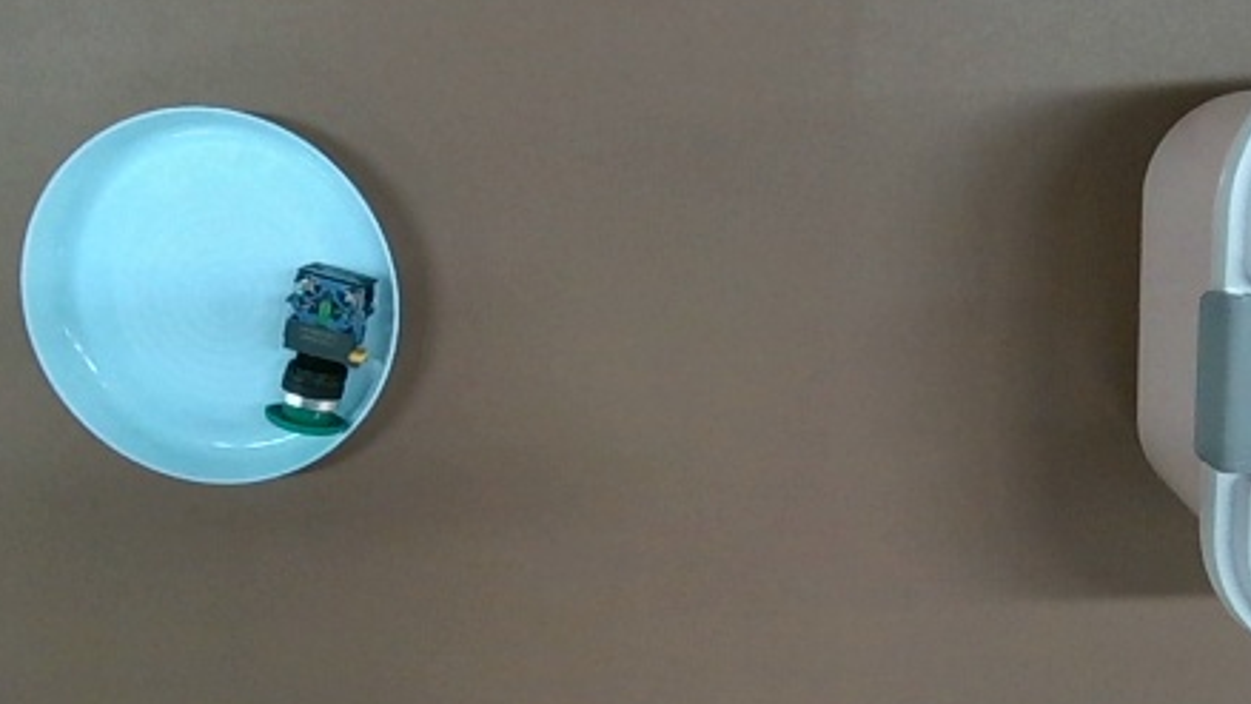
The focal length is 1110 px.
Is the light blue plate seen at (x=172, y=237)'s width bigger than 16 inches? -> no
